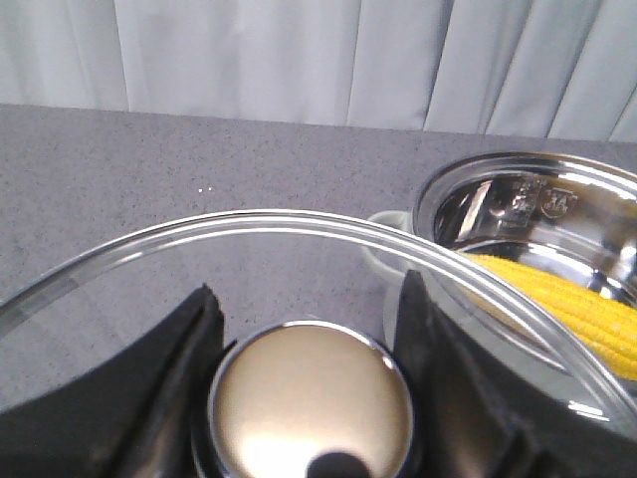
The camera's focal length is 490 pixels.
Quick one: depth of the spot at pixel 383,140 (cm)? roughly 70.3 centimeters
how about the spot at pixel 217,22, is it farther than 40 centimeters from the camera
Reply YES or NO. YES
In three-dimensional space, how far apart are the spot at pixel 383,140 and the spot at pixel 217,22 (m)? roughly 0.274 meters
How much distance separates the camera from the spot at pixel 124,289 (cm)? roughly 41.4 centimeters
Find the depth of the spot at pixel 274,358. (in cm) roughly 10.3 centimeters
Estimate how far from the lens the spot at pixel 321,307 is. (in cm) roughly 45.4 centimeters
